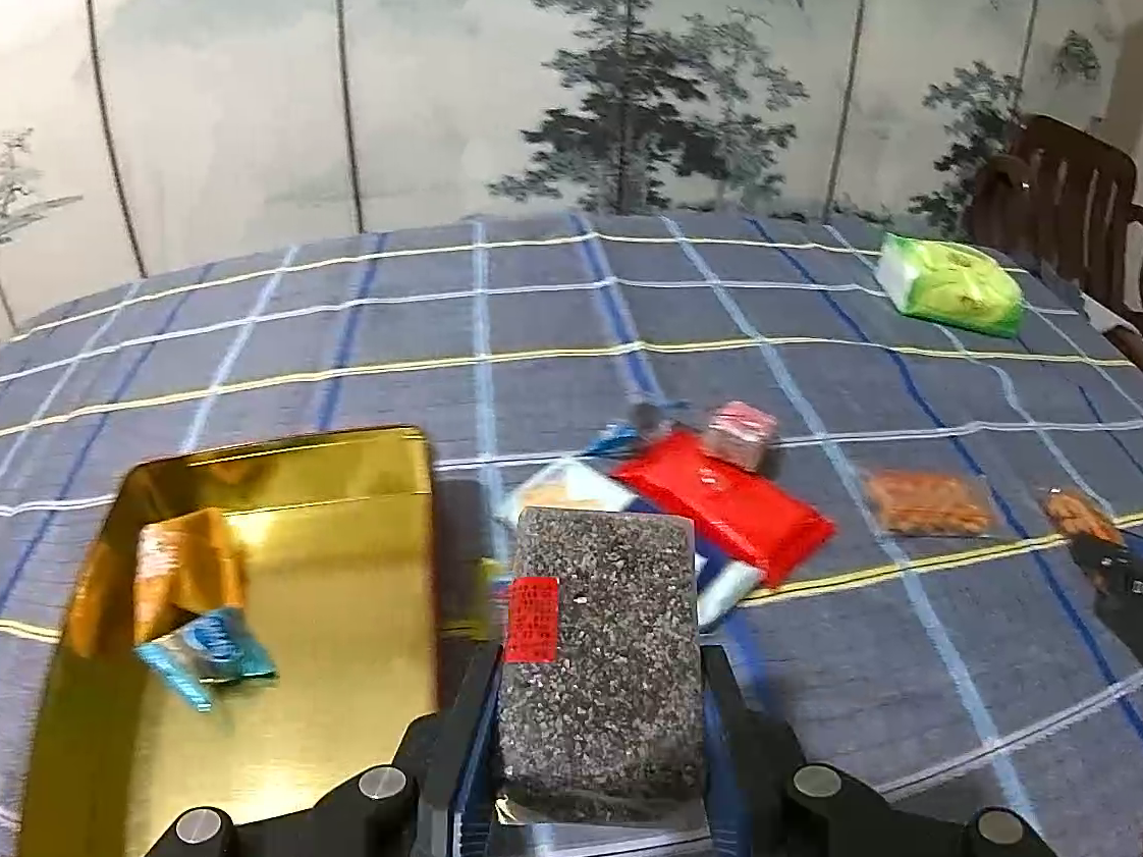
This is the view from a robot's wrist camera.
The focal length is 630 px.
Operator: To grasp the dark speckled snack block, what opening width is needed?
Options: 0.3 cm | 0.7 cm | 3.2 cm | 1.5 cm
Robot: 3.2 cm
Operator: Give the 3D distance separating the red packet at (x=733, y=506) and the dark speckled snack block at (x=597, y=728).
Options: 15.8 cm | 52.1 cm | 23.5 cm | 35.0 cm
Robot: 23.5 cm
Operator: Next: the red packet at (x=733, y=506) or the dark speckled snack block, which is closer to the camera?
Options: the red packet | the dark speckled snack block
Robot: the dark speckled snack block
